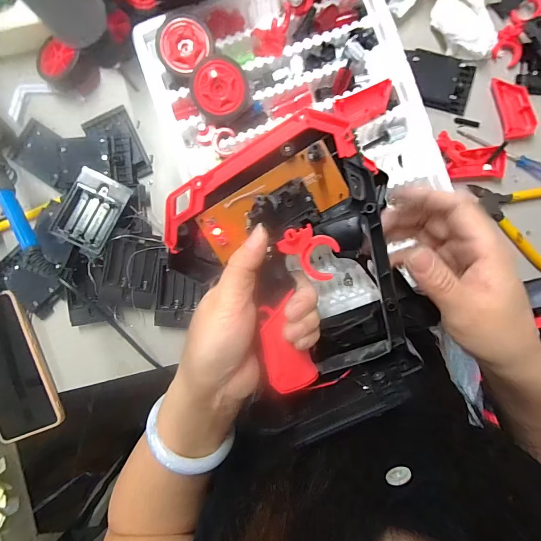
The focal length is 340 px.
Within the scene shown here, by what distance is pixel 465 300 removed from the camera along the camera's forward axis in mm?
202

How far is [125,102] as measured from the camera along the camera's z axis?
39.1 cm

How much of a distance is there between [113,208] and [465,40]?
0.41 m

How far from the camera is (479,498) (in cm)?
26.6

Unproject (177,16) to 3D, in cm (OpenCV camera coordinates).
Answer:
(-9.3, -25.4, 33.9)

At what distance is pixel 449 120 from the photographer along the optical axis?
0.38m

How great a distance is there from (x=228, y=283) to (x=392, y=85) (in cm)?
28.1

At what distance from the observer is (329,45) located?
35.6cm

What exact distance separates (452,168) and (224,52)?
0.902 feet

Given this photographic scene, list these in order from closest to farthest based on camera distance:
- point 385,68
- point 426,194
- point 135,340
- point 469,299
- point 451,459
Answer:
point 469,299, point 426,194, point 451,459, point 385,68, point 135,340

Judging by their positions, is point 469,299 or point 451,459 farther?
point 451,459

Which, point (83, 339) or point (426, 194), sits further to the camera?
point (83, 339)

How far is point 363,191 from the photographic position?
21.4 centimetres

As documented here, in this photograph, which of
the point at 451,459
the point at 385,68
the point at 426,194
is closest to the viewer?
the point at 426,194

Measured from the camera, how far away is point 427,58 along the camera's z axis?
0.36m

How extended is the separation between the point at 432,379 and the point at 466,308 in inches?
4.97

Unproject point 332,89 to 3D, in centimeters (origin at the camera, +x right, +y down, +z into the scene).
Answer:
(6.5, -19.2, 36.0)

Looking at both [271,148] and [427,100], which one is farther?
[427,100]

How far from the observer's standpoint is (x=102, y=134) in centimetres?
37.3

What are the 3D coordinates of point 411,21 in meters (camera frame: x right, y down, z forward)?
(0.158, -0.280, 0.383)

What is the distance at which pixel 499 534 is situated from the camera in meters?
0.25

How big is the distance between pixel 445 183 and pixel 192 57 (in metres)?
0.28

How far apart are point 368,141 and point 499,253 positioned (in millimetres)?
207
